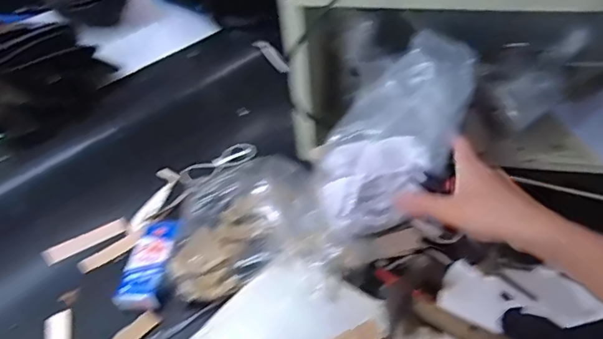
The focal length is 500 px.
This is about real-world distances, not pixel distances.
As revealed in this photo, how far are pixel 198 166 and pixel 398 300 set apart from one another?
34.3 centimetres

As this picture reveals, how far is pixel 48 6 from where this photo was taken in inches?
35.97

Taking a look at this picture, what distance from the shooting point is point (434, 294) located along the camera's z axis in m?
0.502

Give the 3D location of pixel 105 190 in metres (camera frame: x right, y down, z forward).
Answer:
(-0.249, 0.027, 0.636)

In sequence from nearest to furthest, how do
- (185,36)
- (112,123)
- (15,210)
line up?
(15,210)
(112,123)
(185,36)

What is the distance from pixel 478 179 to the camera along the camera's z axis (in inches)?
17.30

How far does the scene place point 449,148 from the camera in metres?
0.497

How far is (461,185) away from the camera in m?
0.445

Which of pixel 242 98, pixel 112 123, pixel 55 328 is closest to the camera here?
pixel 55 328

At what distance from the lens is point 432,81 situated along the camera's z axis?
501 millimetres

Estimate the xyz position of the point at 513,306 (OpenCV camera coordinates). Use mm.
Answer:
(204, 132, 482)

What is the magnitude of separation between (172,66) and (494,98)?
1.504ft

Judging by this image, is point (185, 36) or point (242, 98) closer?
point (242, 98)

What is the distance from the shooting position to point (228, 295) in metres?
0.508

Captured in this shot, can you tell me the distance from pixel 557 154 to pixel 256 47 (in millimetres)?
458

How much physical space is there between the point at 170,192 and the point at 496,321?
0.411 m

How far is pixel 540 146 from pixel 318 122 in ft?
0.923

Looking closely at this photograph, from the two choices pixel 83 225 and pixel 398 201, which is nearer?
pixel 398 201

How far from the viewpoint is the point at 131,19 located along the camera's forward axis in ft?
3.000

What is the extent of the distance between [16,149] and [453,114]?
20.84 inches

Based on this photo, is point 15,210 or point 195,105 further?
point 195,105

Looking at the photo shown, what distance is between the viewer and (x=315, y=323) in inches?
16.72

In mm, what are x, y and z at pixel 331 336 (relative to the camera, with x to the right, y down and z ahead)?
(25, 137, 412)
